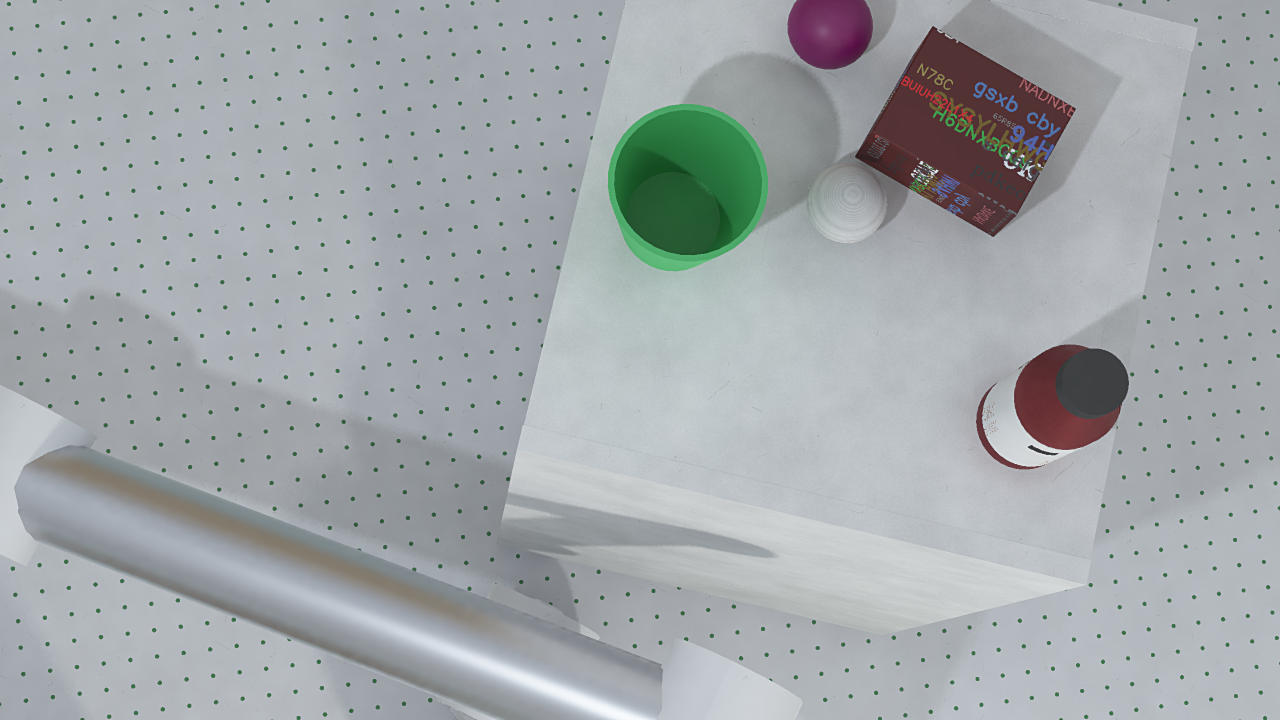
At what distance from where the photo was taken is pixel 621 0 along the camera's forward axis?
1883 mm

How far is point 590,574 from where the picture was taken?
71.50 inches

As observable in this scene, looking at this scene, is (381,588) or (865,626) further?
(865,626)

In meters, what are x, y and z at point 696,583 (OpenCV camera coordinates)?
(0.040, 0.157, 1.753)

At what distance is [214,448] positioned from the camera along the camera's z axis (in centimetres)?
181.0

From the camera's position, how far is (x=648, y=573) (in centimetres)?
176.3

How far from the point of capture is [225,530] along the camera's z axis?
4.729ft

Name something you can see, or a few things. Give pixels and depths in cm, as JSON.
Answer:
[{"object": "cup", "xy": [686, 186], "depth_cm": 124.8}, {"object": "box", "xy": [965, 132], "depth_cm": 121.1}]

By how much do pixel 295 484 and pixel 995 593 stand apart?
24.68 inches

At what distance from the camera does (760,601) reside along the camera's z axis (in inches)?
70.02

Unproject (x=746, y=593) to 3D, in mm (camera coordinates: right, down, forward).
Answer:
(74, 163, 1739)

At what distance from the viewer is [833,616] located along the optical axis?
69.35 inches

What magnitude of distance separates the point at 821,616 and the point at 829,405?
0.569 m

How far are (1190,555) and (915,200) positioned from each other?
0.688 meters

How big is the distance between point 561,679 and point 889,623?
0.385m

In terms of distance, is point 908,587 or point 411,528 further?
point 411,528

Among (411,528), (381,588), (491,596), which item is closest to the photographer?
(381,588)

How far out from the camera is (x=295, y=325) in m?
1.828
